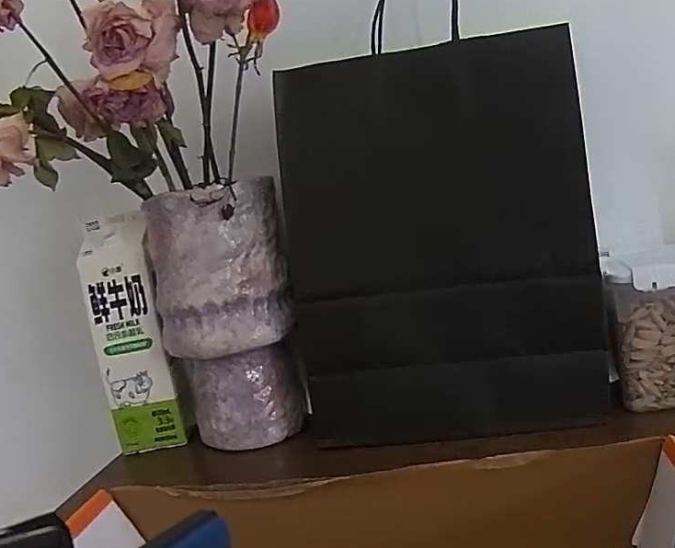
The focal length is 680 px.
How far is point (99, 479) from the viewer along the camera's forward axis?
60.7 cm

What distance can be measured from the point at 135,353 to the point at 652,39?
57.8 cm

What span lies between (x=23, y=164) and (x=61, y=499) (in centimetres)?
48.8

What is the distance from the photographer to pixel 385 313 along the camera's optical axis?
22.20 inches

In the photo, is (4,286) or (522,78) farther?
(4,286)

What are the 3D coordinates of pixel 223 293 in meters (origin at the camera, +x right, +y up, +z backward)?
(-0.098, -0.016, -0.587)

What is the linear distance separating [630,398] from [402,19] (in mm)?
404

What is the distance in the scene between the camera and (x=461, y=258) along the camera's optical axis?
543 mm

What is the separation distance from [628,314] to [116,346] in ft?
1.551

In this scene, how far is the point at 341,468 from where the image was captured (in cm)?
54.6

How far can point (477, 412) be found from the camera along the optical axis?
55.1cm

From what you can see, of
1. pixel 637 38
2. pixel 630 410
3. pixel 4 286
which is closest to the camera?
pixel 630 410

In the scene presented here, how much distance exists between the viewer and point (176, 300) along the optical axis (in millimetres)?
595

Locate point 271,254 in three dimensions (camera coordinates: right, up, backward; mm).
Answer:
(-59, 18, -608)

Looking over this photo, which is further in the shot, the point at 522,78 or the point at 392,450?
the point at 392,450

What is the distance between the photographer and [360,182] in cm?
56.2

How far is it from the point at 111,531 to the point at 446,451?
281mm

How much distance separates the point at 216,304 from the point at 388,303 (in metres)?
0.149

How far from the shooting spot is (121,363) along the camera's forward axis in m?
0.650

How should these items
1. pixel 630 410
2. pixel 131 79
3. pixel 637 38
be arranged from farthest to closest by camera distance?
pixel 637 38 → pixel 630 410 → pixel 131 79

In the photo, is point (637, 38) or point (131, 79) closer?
point (131, 79)

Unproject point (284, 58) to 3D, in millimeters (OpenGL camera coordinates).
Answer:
(-57, 215, -660)

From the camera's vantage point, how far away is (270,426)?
0.623 metres
